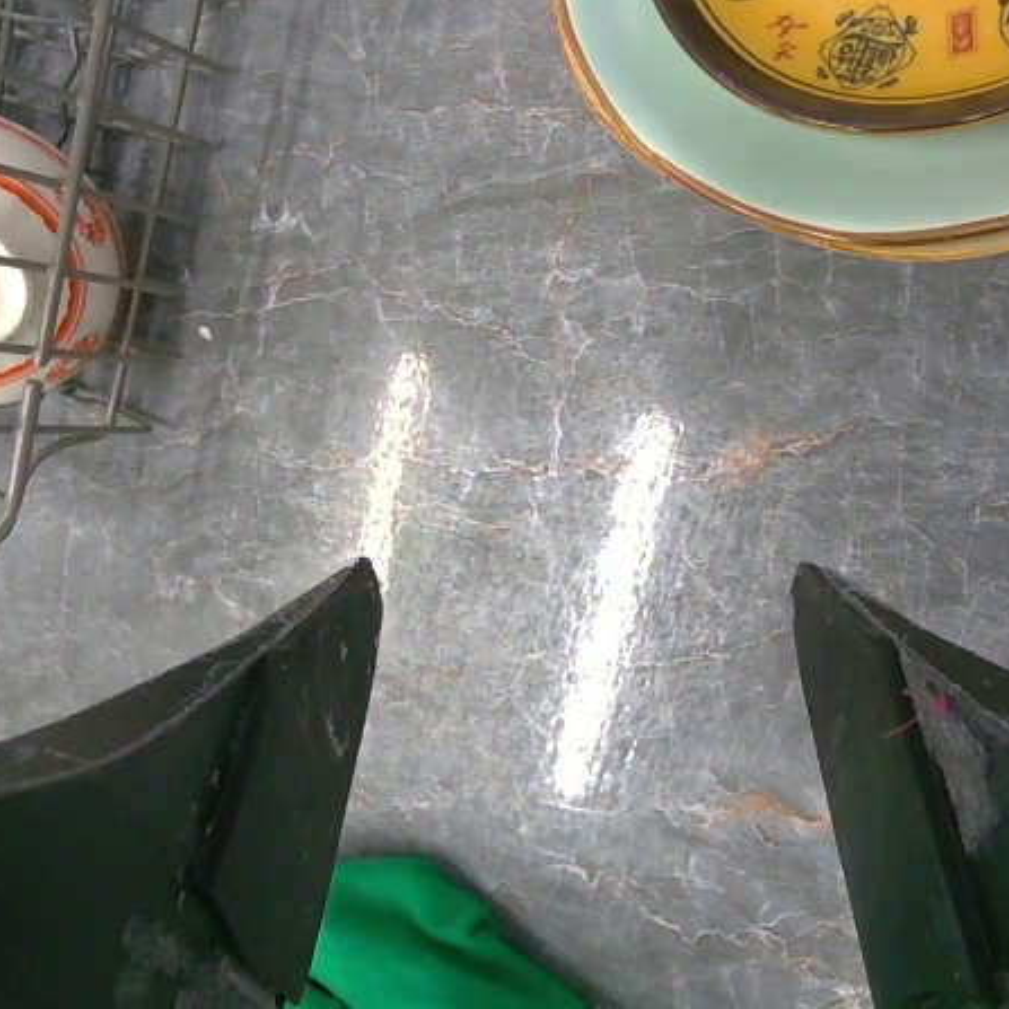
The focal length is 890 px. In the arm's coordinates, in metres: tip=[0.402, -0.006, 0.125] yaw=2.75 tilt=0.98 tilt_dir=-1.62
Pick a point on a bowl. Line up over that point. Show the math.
Bowl: at (10, 213)
Going straight down, the gripper lands at: (766, 555)
Error right in the picture ≈ -0.259 m
Error up in the picture ≈ 0.120 m
Picture right, in the arm's axes = (cos(yaw), sin(yaw)) = (cos(2.75), sin(2.75)) = (-0.924, 0.382)
Picture up, in the arm's axes = (-sin(yaw), cos(yaw)) = (-0.382, -0.924)
Move = error right × picture right + error up × picture up = -0.259 × (-0.924, 0.382) + 0.120 × (-0.382, -0.924) = (0.193, -0.210) m
Goal = tip + move = (0.402, -0.006) + (0.193, -0.210) = (0.595, -0.216) m
Distance to move = √(0.193² + (-0.210)²) = 0.285 m
Lined up before moving (within 0.02 m)? 0.285 ≥ 0.02, so no
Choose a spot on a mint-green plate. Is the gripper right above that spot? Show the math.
Mint-green plate: at (813, 179)
Going straight down, the gripper lands at: (766, 555)
Error right in the picture ≈ 0.023 m
Error up in the picture ≈ 0.092 m
Picture right, in the arm's axes = (cos(yaw), sin(yaw)) = (cos(2.75), sin(2.75)) = (-0.924, 0.382)
Picture up, in the arm's axes = (-sin(yaw), cos(yaw)) = (-0.382, -0.924)
Move = error right × picture right + error up × picture up = 0.023 × (-0.924, 0.382) + 0.092 × (-0.382, -0.924) = (-0.056, -0.076) m
Goal = tip + move = (0.402, -0.006) + (-0.056, -0.076) = (0.346, -0.082) m
Distance to move = √((-0.056)² + (-0.076)²) = 0.094 m
Lined up (within 0.02 m)? 0.094 ≥ 0.02, so no
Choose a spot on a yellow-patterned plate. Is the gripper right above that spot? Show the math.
Yellow-patterned plate: at (879, 28)
Going straight down, the gripper lands at: (766, 555)
Error right in the picture ≈ 0.038 m
Error up in the picture ≈ 0.128 m
Picture right, in the arm's axes = (cos(yaw), sin(yaw)) = (cos(2.75), sin(2.75)) = (-0.924, 0.382)
Picture up, in the arm's axes = (-sin(yaw), cos(yaw)) = (-0.382, -0.924)
Move = error right × picture right + error up × picture up = 0.038 × (-0.924, 0.382) + 0.128 × (-0.382, -0.924) = (-0.084, -0.104) m
Goal = tip + move = (0.402, -0.006) + (-0.084, -0.104) = (0.318, -0.110) m
Distance to move = √((-0.084)² + (-0.104)²) = 0.134 m
Lined up (within 0.02 m)? 0.134 ≥ 0.02, so no
